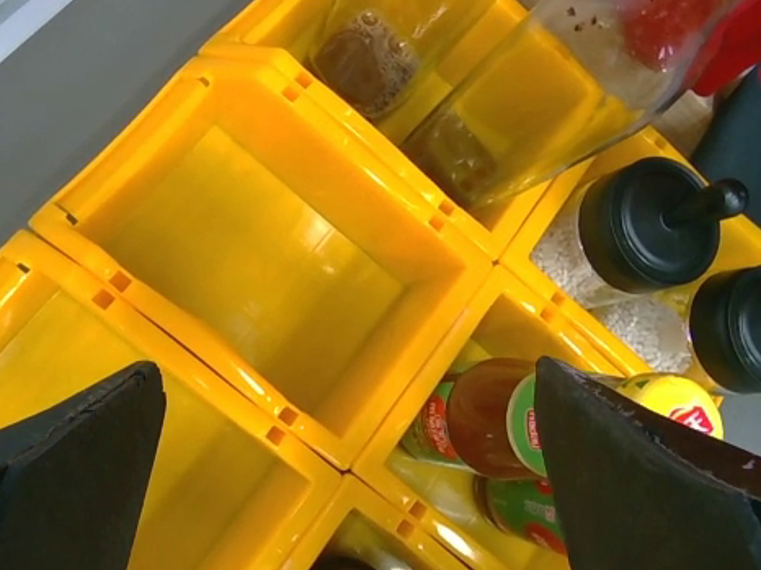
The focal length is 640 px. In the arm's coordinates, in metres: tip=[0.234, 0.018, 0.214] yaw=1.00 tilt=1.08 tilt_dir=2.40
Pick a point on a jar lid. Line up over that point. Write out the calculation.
Jar lid: pixel (742, 348)
Spot straight below the gripper: (259, 390)
Offset right in the image ~ 0.219 m
Offset up in the image ~ 0.020 m
Image right, in the arm's axes = (cos(yaw), sin(yaw)) = (cos(1.00), sin(1.00)) = (0.540, 0.841)
Image up, in the arm's axes = (-sin(yaw), cos(yaw)) = (-0.841, 0.540)
Move = offset right * image right + offset up * image up = 0.219 * (0.540, 0.841) + 0.020 * (-0.841, 0.540) = (0.101, 0.195) m
Goal = tip + move = (0.234, 0.018) + (0.101, 0.195) = (0.335, 0.213) m
Length of the move = sqrt(0.101**2 + 0.195**2) = 0.220 m
Lined up already (within 0.02 m)? 0.220 >= 0.02, so no
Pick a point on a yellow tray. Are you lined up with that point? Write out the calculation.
Yellow tray: pixel (36, 329)
Spot straight below the gripper: (259, 390)
Offset right in the image ~ -0.100 m
Offset up in the image ~ 0.031 m
Image right, in the arm's axes = (cos(yaw), sin(yaw)) = (cos(1.00), sin(1.00)) = (0.540, 0.841)
Image up, in the arm's axes = (-sin(yaw), cos(yaw)) = (-0.841, 0.540)
Move = offset right * image right + offset up * image up = -0.100 * (0.540, 0.841) + 0.031 * (-0.841, 0.540) = (-0.080, -0.067) m
Goal = tip + move = (0.234, 0.018) + (-0.080, -0.067) = (0.154, -0.049) m
Length of the move = sqrt((-0.080)**2 + (-0.067)**2) = 0.104 m
Lined up (within 0.02 m)? 0.104 >= 0.02, so no
